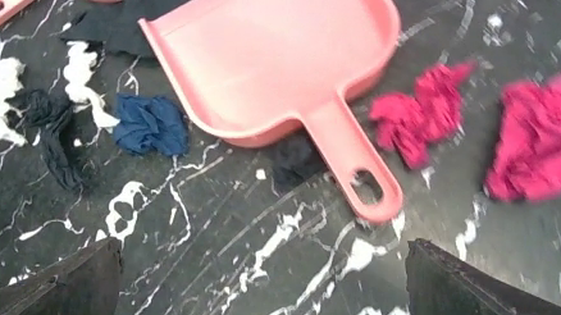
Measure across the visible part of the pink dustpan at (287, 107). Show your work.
Actual span ≈ 11.2 cm
Edges: (228, 142), (396, 44)
Span in pixels = √((396 - 228)² + (142 - 44)²) = 194 px
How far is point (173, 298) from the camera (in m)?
0.325
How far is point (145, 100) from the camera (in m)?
0.334
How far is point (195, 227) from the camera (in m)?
0.329
